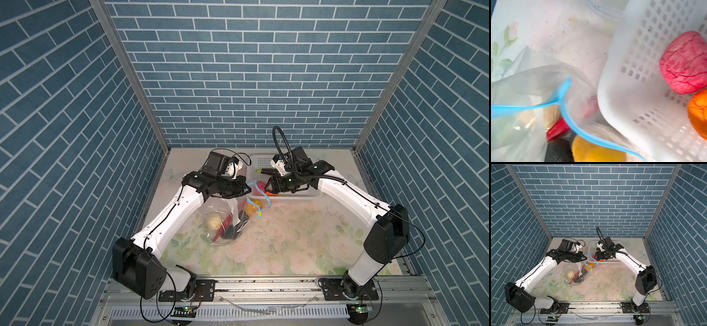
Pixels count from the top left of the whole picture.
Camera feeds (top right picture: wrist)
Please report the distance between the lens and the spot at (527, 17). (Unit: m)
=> 0.475 m.
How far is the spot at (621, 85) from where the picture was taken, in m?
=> 0.212 m.
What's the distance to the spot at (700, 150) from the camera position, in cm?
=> 17.3 cm.
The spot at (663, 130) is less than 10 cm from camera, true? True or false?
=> False.
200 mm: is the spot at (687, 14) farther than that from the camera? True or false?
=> True.
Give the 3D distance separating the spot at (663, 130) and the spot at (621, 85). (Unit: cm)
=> 6.7 cm.
